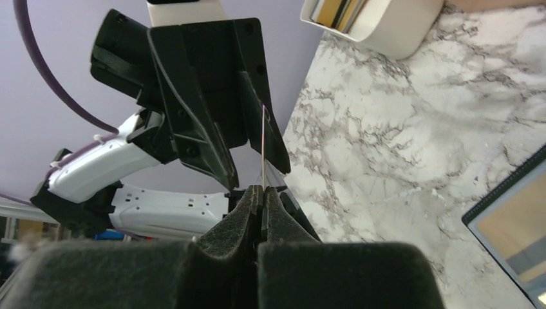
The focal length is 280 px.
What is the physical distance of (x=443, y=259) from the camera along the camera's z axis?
0.28 m

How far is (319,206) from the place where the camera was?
0.51 m

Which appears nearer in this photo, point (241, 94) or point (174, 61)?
point (174, 61)

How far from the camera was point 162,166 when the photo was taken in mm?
762

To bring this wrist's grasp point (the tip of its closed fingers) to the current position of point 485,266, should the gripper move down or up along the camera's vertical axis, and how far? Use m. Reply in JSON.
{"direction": "down", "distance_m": 0.078}

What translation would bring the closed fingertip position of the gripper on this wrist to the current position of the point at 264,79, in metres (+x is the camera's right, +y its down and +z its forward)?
(-0.002, -0.074, 0.054)

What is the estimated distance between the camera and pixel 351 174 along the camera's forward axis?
1.463 feet

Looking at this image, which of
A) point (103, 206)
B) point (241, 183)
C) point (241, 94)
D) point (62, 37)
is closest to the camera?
point (241, 94)

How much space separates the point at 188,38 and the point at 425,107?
0.29m

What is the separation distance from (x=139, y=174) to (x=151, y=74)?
0.56 metres

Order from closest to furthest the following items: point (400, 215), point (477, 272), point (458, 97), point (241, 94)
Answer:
1. point (241, 94)
2. point (477, 272)
3. point (458, 97)
4. point (400, 215)

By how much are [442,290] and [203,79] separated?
0.970 feet

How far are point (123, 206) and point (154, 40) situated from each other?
35.9 cm

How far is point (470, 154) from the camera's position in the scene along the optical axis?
0.914 ft

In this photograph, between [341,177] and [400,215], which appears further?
[341,177]

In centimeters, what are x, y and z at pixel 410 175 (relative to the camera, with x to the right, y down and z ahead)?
(16.7, 2.4, 34.1)

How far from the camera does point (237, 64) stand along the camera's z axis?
0.21 meters

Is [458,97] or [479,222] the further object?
[458,97]

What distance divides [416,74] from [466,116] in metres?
0.10

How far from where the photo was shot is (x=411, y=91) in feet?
1.22

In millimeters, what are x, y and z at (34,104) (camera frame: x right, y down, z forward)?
(-540, -116, 621)

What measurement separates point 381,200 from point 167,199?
0.35 meters

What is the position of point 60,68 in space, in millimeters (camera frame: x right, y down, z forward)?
(-472, -193, 608)

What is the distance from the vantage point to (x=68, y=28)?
58.6 cm

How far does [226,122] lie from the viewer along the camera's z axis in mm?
231

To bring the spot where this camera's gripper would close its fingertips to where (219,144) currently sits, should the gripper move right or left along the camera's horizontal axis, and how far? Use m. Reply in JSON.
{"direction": "left", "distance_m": 0.029}

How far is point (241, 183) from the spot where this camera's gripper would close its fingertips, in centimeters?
70.7
